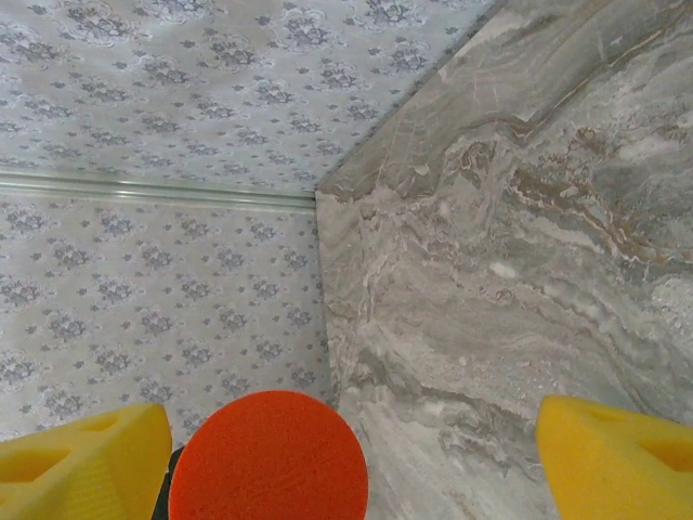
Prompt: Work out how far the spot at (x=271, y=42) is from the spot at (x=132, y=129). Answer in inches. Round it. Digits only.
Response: 10

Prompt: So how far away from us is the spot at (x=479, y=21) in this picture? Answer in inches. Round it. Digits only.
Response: 18

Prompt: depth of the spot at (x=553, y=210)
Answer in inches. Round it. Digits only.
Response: 14

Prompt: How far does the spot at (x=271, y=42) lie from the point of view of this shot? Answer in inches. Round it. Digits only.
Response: 18

